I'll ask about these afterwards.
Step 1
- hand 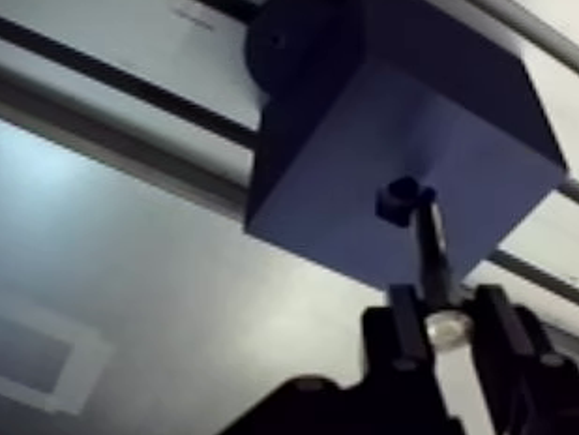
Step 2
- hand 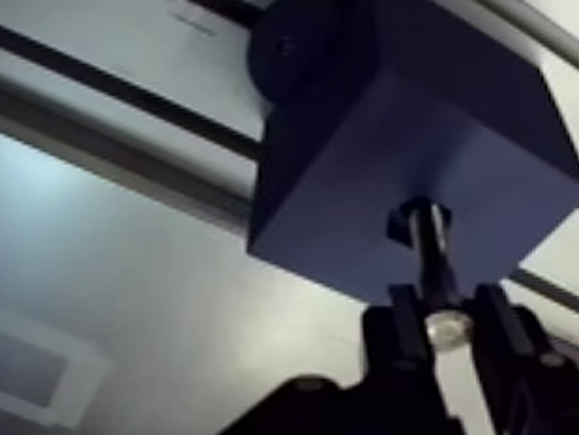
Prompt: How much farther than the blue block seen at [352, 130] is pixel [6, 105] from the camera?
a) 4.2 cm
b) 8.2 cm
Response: b

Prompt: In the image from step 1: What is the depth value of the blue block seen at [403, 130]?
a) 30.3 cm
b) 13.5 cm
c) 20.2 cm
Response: c

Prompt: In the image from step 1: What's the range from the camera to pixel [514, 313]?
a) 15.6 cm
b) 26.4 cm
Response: a

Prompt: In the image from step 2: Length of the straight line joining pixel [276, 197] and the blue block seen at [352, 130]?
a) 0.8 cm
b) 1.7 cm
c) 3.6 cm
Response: c

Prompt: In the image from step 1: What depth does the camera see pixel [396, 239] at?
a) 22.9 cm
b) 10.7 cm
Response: a

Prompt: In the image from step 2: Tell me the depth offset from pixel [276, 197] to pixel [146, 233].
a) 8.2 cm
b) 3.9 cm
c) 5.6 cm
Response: a

